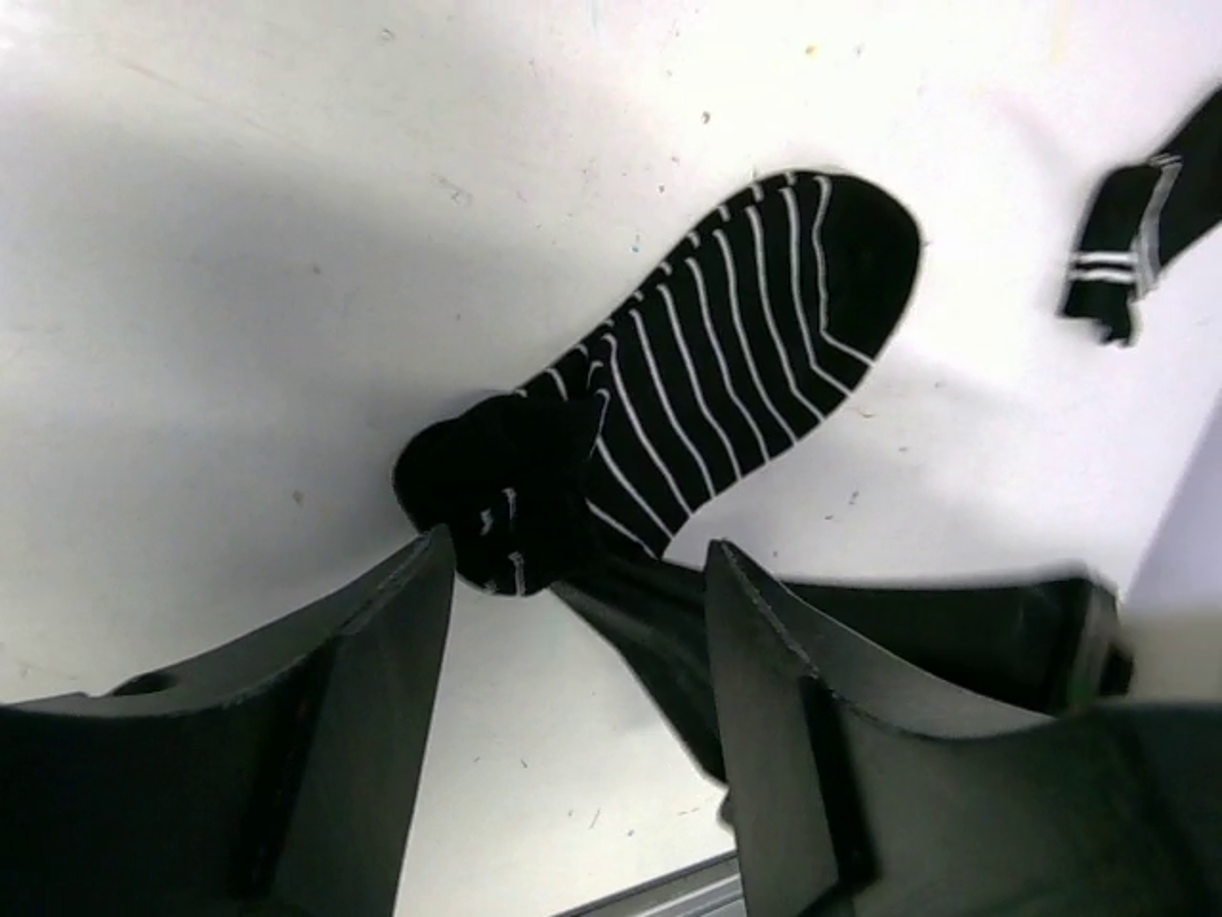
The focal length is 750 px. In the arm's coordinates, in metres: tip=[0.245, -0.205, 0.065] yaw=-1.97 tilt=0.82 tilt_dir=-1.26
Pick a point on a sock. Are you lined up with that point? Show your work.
Sock: at (770, 310)
Going straight down, the gripper lands at: (460, 475)
Error right in the image ~ 0.112 m
Error up in the image ~ 0.029 m
Image right, in the arm's axes = (cos(yaw), sin(yaw)) = (cos(-1.97), sin(-1.97)) = (-0.389, -0.921)
Image up, in the arm's axes = (-sin(yaw), cos(yaw)) = (0.921, -0.389)
Move = error right * image right + error up * image up = 0.112 * (-0.389, -0.921) + 0.029 * (0.921, -0.389) = (-0.017, -0.114) m
Goal = tip + move = (0.245, -0.205) + (-0.017, -0.114) = (0.228, -0.319) m
Distance to move = sqrt((-0.017)**2 + (-0.114)**2) = 0.115 m
Lined up (within 0.02 m)? 0.115 >= 0.02, so no
